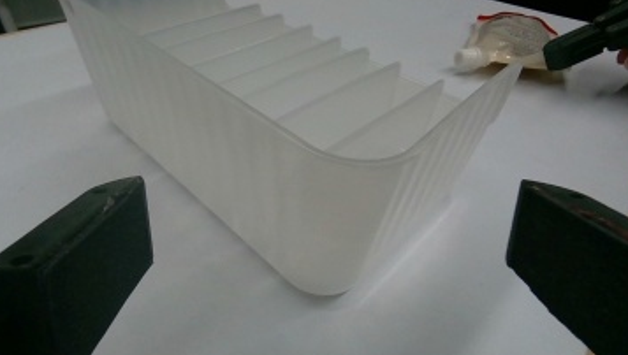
1. What is the depth value of the spot at (335, 224)? Round it. Tell me briefly.
14 cm or so.
2. How far away does the spot at (255, 60) sit from the point where this was shot? Round it. Tell me briefly.
Maybe 24 cm.
3. Verify: the spot at (401, 197) has smaller depth from the camera than the spot at (187, 227). True or false?
true
4. Could you estimate how far the spot at (509, 28) is from the camera? Round it. Answer in a sentence.
The depth is 38 cm.
